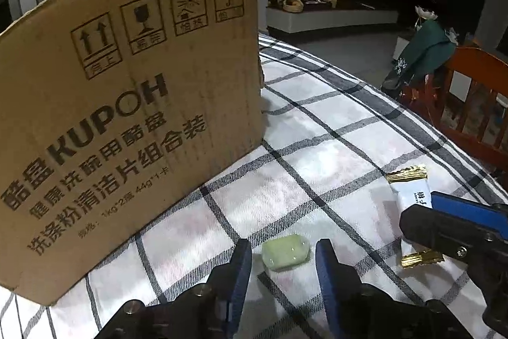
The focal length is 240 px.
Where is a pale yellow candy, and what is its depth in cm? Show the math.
Position in the image: (286, 251)
Edge pixels: (261, 257), (309, 246)
Size in the image = √((309 − 261)² + (257 − 246)²) = 49 px
Real size ≈ 2.9 cm
Depth = focal length × real size ÷ size in the image = 240 × 2.9 ÷ 49 = 14.2 cm
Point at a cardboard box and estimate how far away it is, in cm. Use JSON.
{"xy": [121, 93], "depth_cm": 8.0}
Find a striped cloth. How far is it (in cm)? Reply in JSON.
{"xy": [312, 181], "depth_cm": 17.1}
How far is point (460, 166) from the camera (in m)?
0.183
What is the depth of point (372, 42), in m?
2.268
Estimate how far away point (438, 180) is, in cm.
17.2
